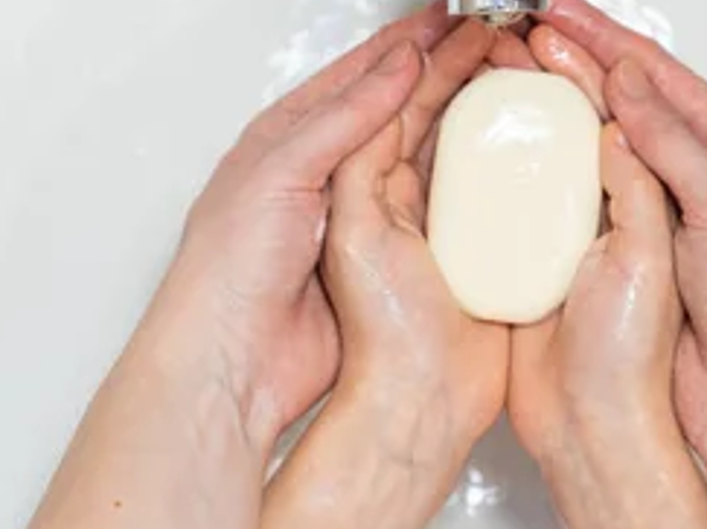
How far from the camera would you say the wet soap is?
a: 1.355 metres
b: 0.861 metres
c: 2.133 metres
b

I'm wondering how far the wet soap at (513,193) is from the surface at (484,108).
a: 0.060 metres
b: 0.043 metres
c: 0.030 metres
d: 0.084 metres
c

Guess how far the surface at (496,143) is from the lens.
a: 0.858 metres
b: 2.551 metres
c: 1.479 metres
a

